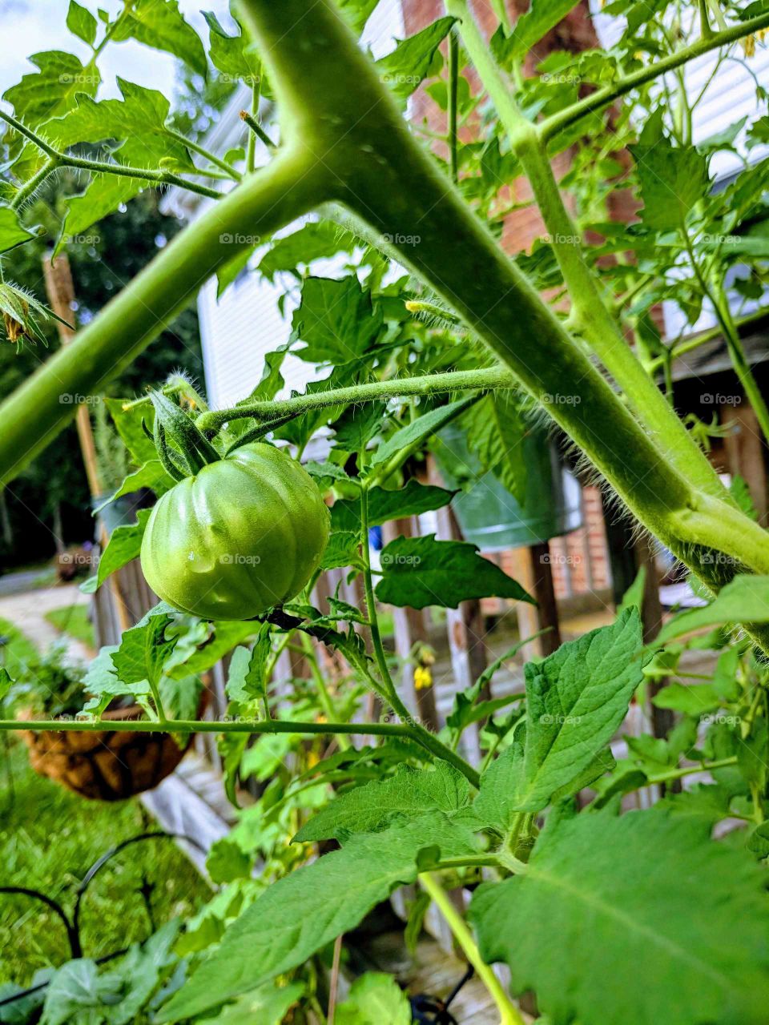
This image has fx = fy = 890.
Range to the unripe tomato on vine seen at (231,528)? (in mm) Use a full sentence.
From the viewpoint of this photo, the unripe tomato on vine seen at (231,528) is 264 mm away.
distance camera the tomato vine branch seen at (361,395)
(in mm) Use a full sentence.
The distance from the camera to the tomato vine branch seen at (361,395) is 275 mm.
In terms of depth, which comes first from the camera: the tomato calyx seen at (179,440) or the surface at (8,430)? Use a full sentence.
Looking at the tomato calyx seen at (179,440) and the surface at (8,430), what sits nearer the lens is the surface at (8,430).
